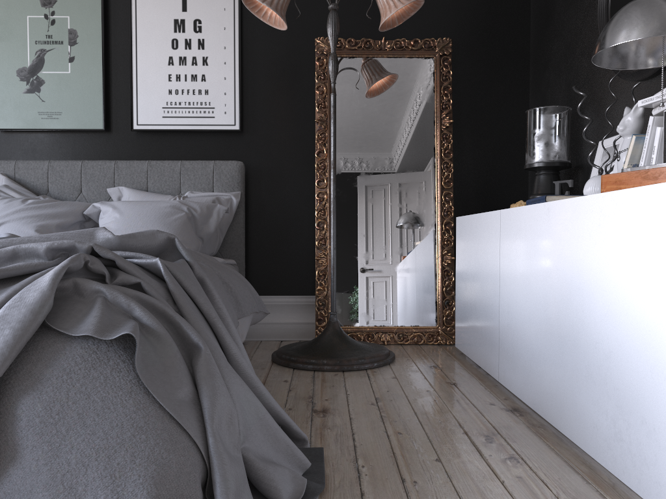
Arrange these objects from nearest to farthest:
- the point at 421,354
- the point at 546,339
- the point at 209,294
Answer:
the point at 209,294, the point at 546,339, the point at 421,354

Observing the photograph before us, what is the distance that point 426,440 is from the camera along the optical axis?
83.4 inches

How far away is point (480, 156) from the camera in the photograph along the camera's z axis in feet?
13.9

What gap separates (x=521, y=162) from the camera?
424 centimetres

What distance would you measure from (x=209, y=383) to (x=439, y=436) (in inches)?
39.8

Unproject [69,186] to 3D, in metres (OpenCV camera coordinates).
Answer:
(-1.84, -0.52, 4.01)

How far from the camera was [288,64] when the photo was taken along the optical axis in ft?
13.7

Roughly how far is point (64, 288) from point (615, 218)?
5.20ft

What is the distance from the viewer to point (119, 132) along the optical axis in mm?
4179

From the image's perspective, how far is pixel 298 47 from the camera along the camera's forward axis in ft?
13.7

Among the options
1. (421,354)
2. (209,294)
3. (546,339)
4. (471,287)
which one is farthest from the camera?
(421,354)

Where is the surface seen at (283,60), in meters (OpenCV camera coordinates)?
(-0.36, -1.45, 4.18)

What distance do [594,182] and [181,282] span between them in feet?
5.78

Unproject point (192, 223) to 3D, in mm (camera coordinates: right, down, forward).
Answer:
(-888, -236, 3652)

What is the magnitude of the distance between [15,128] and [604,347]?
13.4ft

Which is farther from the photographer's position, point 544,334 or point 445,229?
point 445,229

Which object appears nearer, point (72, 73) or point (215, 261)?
point (215, 261)

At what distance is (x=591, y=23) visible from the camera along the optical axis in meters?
3.25

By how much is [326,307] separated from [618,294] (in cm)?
253

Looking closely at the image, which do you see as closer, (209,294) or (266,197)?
(209,294)

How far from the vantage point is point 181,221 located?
3536 mm

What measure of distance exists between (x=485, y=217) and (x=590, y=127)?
867 mm

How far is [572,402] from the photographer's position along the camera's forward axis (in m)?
1.98
